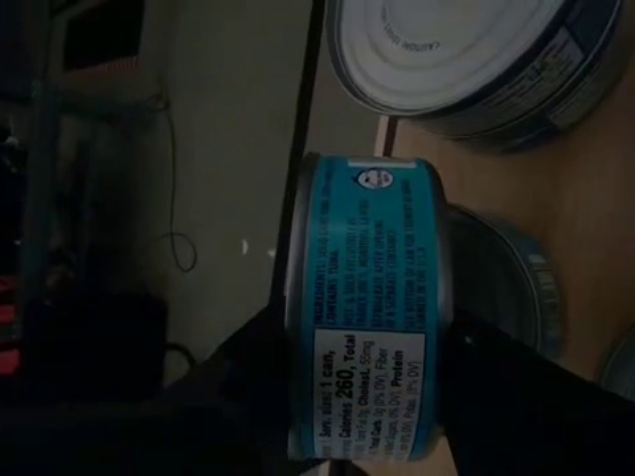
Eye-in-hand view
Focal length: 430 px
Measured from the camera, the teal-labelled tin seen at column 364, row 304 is 0.08 m away.
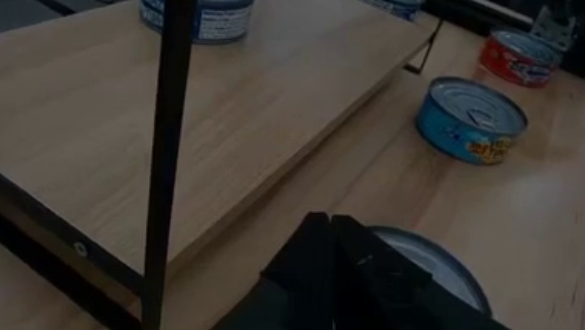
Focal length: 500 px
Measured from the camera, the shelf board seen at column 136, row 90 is 0.29 m away.
